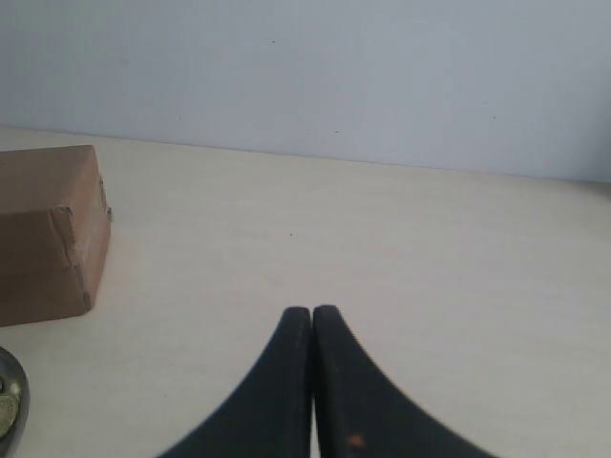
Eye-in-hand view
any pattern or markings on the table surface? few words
mostly plain, a few tiny specks

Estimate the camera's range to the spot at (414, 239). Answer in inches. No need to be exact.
20 inches.

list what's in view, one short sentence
A brown box, part of a round dark dish with something yellowish-green in it, a pale tabletop, a plain wall and the dark gripper tips.

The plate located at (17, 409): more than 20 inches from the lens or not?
No.

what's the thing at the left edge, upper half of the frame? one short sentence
It's a brown cardboard box, cut off by the frame edge.

